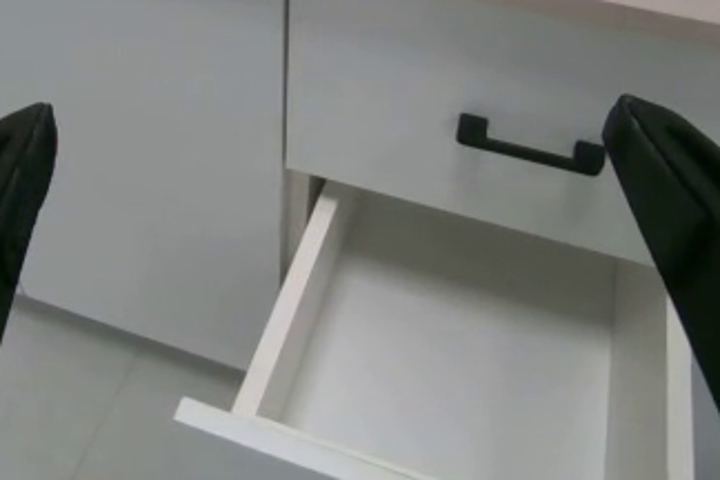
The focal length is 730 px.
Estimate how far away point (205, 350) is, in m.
0.922
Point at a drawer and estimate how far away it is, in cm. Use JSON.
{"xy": [467, 383], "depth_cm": 69.3}
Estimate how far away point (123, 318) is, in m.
0.937
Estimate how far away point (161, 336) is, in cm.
93.7
